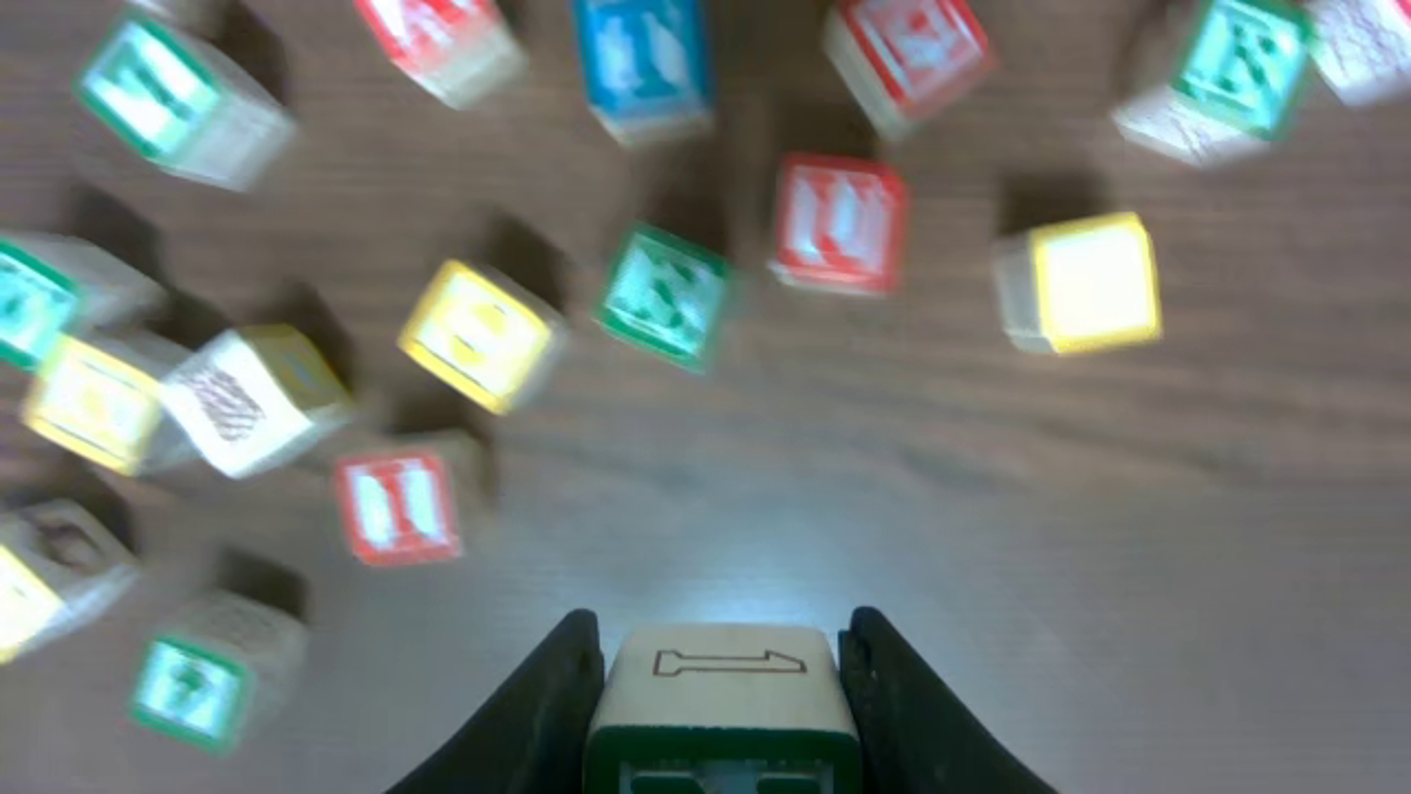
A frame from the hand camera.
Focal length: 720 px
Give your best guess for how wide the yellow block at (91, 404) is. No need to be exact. Approximately 0.03m.
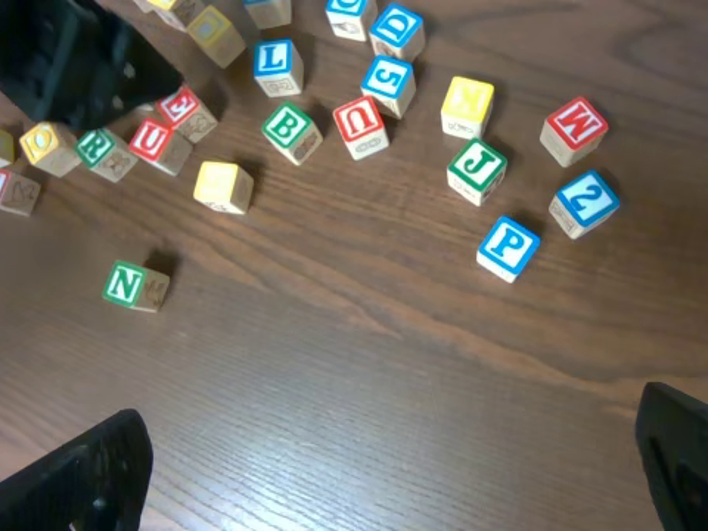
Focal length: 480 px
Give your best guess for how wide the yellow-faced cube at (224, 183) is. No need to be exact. Approximately 0.04m.
